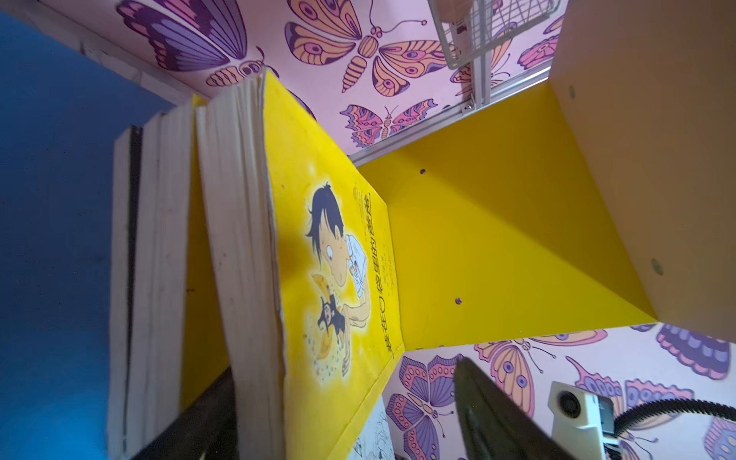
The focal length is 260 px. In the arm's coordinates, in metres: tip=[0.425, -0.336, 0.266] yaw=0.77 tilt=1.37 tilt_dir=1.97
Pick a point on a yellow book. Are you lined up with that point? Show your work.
Yellow book: at (338, 259)
Going straight down, the gripper lands at: (327, 377)
Gap right in the image ≈ 0.003 m
Gap up in the image ≈ 0.051 m
Image right, in the arm's axes = (cos(yaw), sin(yaw)) = (cos(0.77), sin(0.77)) = (0.718, 0.696)
Image up, in the arm's axes = (-sin(yaw), cos(yaw)) = (-0.696, 0.718)
Move = gap right * image right + gap up * image up = 0.003 * (0.718, 0.696) + 0.051 * (-0.696, 0.718) = (-0.033, 0.039) m
Target = tip + move = (0.425, -0.336) + (-0.033, 0.039) = (0.392, -0.297) m
Length of the move = sqrt((-0.033)^2 + 0.039^2) = 0.051 m
Lined up (within 0.02 m)? 0.051 >= 0.02, so no
